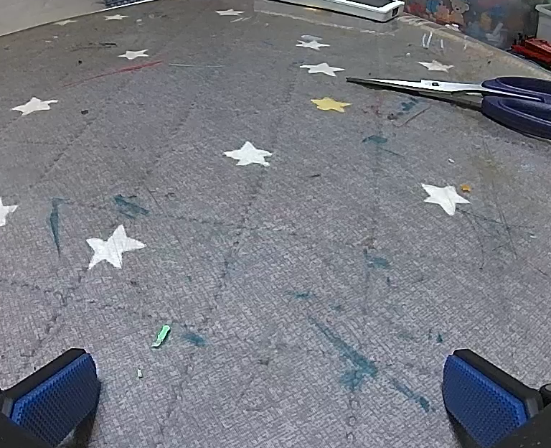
| farthest of the spot at (97, 248) and the spot at (132, 77) | The spot at (132, 77) |
| 3D distance between the spot at (281, 214) and the spot at (303, 309) | 2.1 in |
| the spot at (126, 169) depth (from camera) | 9.8 in |
| the spot at (181, 311) z distance from camera | 6.9 in |
| lens-to-spot at (281, 214) distance | 8.6 in |
| the spot at (97, 248) distance from the spot at (372, 291) | 4.1 in |
| camera depth of the spot at (303, 309) | 7.0 in |
